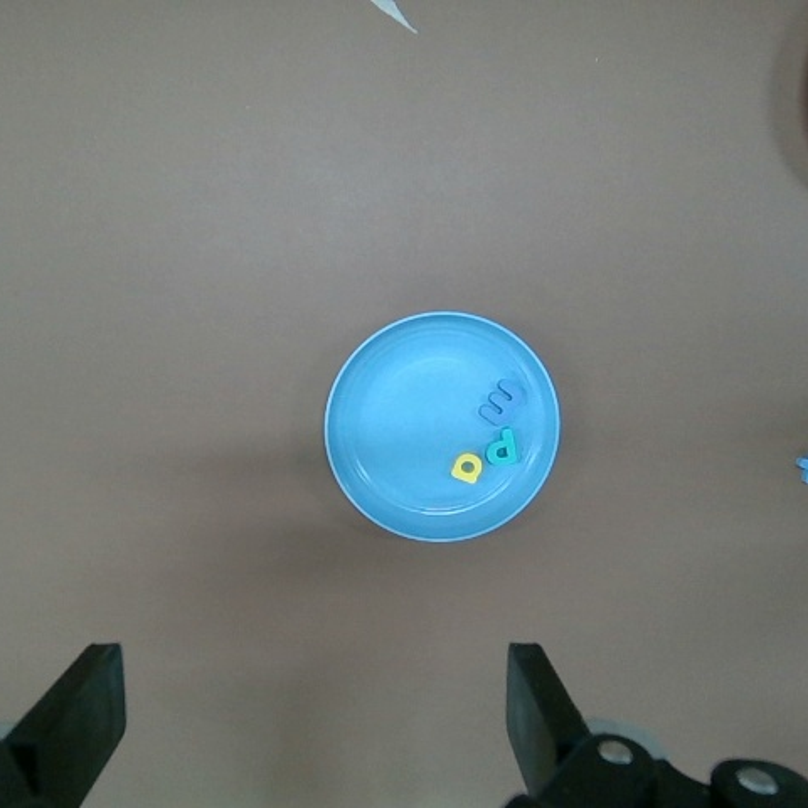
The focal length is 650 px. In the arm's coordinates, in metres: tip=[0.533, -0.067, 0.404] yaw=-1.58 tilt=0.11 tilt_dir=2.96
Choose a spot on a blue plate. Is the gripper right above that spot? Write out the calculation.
Blue plate: at (441, 388)
Where the gripper would land: (355, 392)
Error right in the image ≈ 0.073 m
Error up in the image ≈ 0.001 m
Image right, in the arm's axes = (cos(yaw), sin(yaw)) = (cos(-1.58), sin(-1.58)) = (-0.009, -1.000)
Image up, in the arm's axes = (-sin(yaw), cos(yaw)) = (1.000, -0.009)
Move = error right * image right + error up * image up = 0.073 * (-0.009, -1.000) + 0.001 * (1.000, -0.009) = (0.000, -0.073) m
New position = tip + move = (0.533, -0.067) + (0.000, -0.073) = (0.533, -0.140) m
Distance to move = sqrt(0.000^2 + (-0.073)^2) = 0.073 m
Lined up (within 0.02 m)? 0.073 >= 0.02, so no
